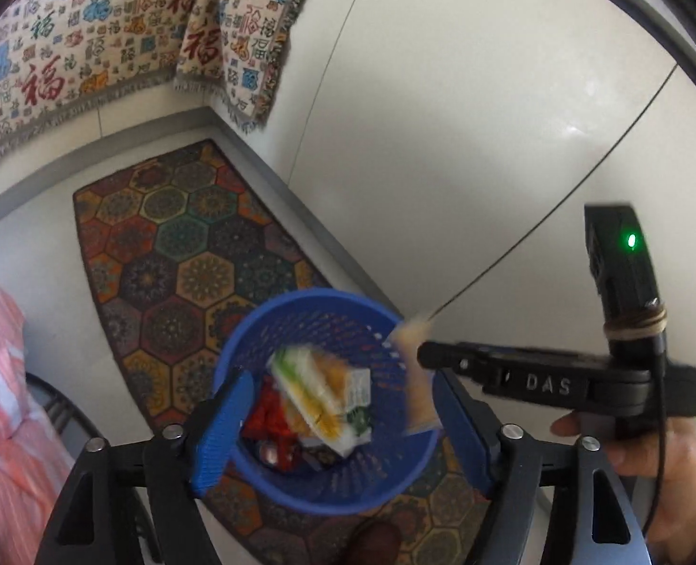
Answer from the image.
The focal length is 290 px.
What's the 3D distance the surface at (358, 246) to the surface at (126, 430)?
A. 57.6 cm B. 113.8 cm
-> A. 57.6 cm
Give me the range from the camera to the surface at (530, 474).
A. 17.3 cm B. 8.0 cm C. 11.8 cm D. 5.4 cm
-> D. 5.4 cm
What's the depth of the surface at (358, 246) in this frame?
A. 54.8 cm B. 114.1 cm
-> A. 54.8 cm
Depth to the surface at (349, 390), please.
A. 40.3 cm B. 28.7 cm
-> A. 40.3 cm
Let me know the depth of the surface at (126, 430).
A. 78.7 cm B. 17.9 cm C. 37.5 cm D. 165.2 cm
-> C. 37.5 cm
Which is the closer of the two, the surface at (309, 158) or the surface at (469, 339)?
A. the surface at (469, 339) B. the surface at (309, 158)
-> A. the surface at (469, 339)
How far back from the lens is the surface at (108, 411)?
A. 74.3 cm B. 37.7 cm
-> B. 37.7 cm
